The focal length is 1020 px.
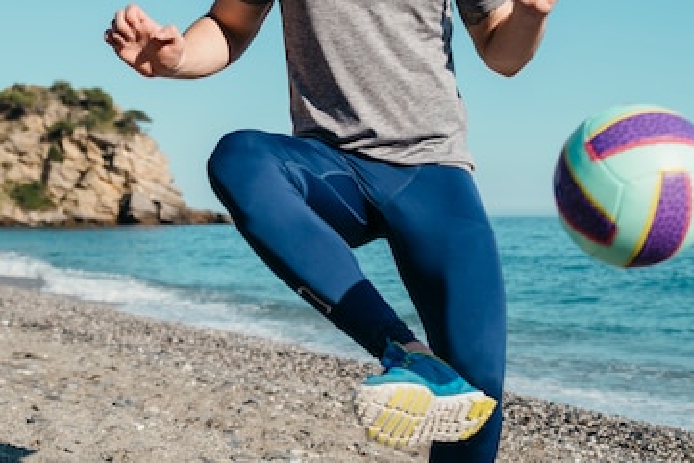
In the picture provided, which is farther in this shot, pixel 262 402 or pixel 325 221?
pixel 262 402

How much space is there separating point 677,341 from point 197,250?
38.7m

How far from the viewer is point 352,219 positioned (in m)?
3.22

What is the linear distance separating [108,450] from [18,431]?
1.91 ft

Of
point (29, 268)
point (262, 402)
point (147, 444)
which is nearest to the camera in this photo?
point (147, 444)

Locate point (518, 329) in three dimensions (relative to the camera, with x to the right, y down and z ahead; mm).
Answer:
(3140, 1798, 18575)

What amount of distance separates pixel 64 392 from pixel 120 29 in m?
4.72

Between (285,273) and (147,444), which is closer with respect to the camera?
(285,273)

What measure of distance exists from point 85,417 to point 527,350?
399 inches

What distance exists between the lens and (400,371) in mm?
2742

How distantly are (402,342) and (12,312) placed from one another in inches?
517

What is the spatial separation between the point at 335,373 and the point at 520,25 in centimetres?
798

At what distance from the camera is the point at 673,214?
325 cm

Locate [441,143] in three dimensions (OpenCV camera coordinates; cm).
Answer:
(30, -28, 325)

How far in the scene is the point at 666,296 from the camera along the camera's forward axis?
85.4 ft

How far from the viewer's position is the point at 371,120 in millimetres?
3171

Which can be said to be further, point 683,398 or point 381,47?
point 683,398

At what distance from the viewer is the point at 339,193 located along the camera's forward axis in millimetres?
3160

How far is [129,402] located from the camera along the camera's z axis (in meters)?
7.33

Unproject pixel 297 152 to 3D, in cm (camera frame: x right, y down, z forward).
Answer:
(-15, -24, 315)

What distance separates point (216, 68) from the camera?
3.58m

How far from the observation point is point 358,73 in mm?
3167

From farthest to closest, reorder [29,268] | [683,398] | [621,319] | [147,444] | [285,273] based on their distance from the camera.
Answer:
[29,268] > [621,319] > [683,398] > [147,444] > [285,273]
